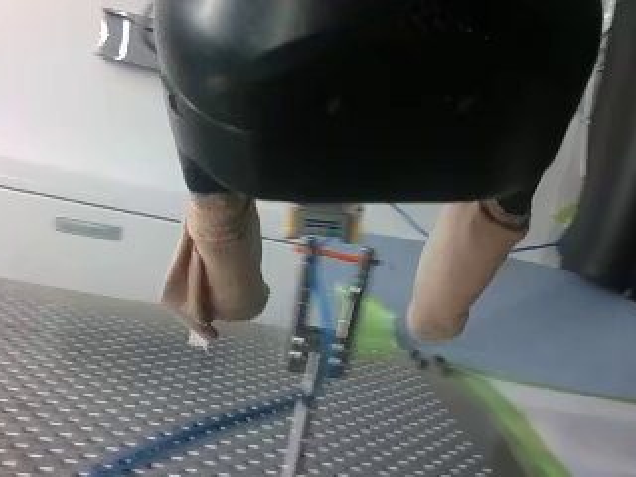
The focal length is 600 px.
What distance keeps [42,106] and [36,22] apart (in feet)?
0.546

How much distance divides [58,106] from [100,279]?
0.417 meters

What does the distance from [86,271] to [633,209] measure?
1.048 metres

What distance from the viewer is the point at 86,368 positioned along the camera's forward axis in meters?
0.485

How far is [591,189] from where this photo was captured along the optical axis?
129.7cm

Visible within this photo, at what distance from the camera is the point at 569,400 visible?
0.679 m

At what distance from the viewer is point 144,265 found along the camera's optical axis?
1.111 m

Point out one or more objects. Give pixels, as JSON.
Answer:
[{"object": "blue cable", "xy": [199, 428]}]

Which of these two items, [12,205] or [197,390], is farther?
[12,205]

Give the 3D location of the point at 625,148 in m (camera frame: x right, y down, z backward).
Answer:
(0.598, -0.176, -1.196)

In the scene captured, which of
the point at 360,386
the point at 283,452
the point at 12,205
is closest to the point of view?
the point at 283,452

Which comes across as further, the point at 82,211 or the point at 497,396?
the point at 82,211

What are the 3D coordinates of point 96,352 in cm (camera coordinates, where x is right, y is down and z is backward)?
(-19.2, 9.9, -52.0)

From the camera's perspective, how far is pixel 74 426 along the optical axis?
0.393m

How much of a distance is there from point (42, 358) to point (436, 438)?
328mm

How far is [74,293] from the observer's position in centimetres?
65.6

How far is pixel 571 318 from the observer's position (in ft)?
3.366

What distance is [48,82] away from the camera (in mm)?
1264
